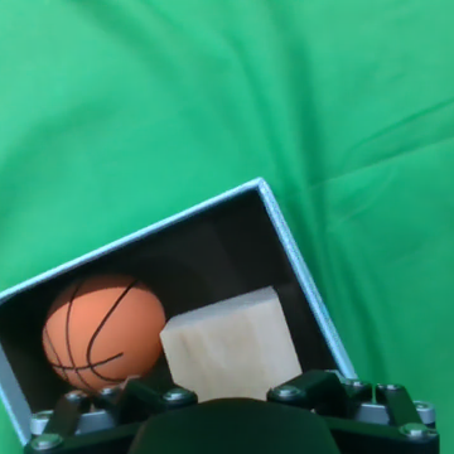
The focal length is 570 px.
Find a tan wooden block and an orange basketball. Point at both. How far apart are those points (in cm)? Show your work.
Tan wooden block: at (228, 346), depth ≈ 26.6 cm
Orange basketball: at (105, 323), depth ≈ 26.7 cm
Difference across the image ≈ 5.9 cm
Depth difference = 26.7 − 26.6 = 0.1 cm
Straight-line distance = √(difference across the image² + depth difference²) = √(5.9² + 0.1²) = 5.9 cm
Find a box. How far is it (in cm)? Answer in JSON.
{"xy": [217, 252], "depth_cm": 32.8}
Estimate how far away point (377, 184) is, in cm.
33.4
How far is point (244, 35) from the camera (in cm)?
33.7
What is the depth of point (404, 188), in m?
0.334
